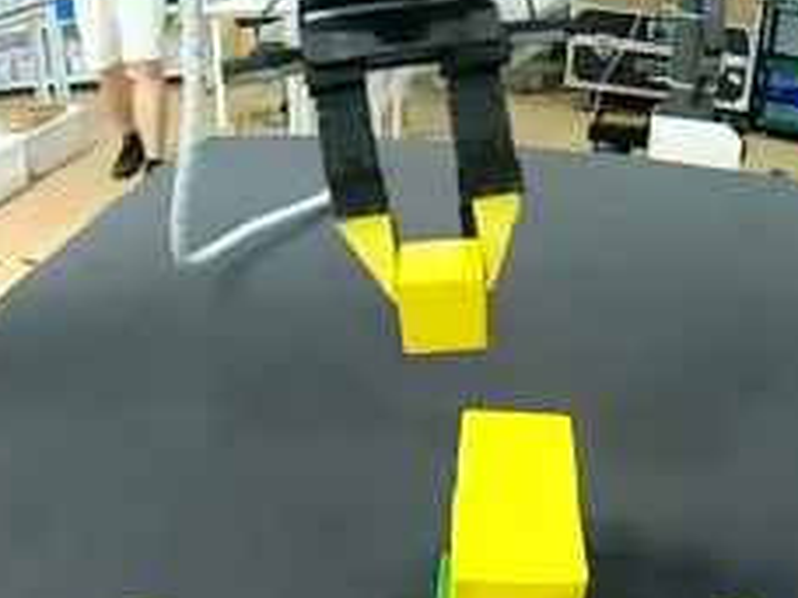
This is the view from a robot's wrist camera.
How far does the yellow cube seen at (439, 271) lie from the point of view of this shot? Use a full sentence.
The depth of the yellow cube seen at (439, 271) is 26.5 centimeters.
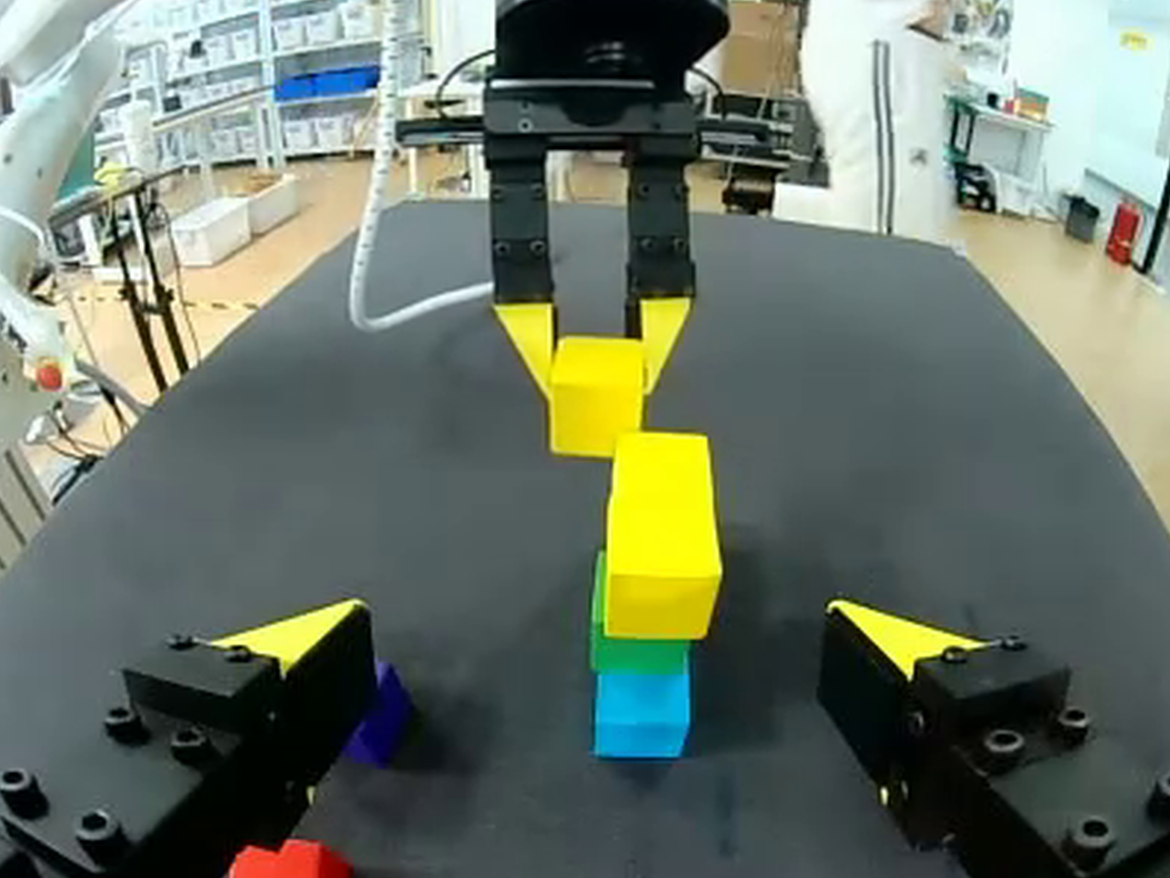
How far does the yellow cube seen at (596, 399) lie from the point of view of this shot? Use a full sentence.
The depth of the yellow cube seen at (596, 399) is 20.7 centimeters.
